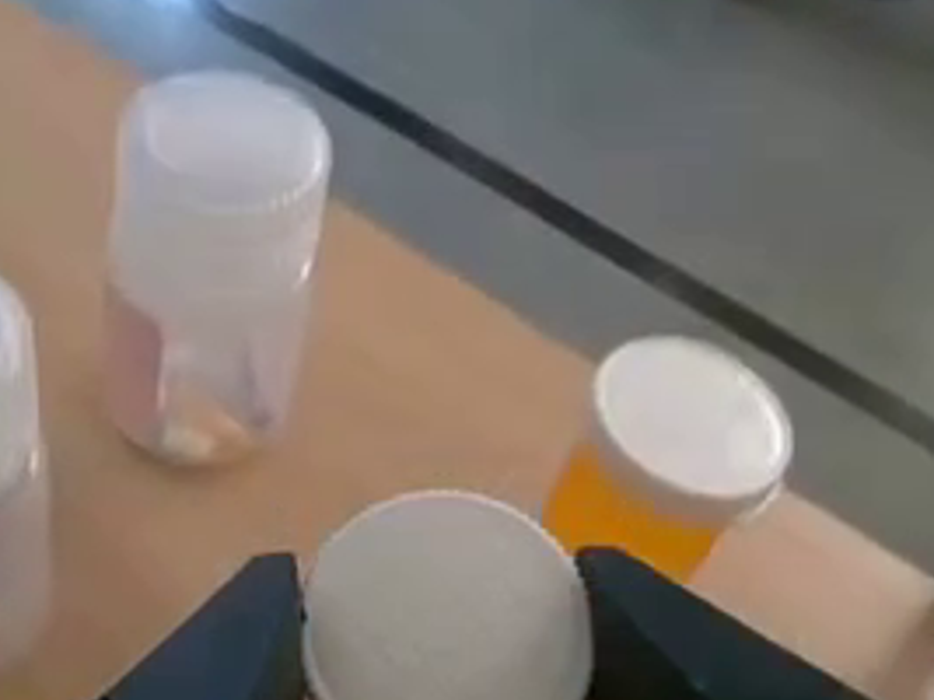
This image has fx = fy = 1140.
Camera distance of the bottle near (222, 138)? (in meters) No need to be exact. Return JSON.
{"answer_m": 0.17}
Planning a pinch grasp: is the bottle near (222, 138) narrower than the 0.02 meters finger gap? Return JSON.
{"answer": false}
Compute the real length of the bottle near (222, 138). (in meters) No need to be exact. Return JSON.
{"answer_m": 0.07}
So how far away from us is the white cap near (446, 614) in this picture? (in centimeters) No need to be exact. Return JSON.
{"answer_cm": 10}
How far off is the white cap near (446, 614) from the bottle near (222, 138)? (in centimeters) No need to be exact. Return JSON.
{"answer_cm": 10}
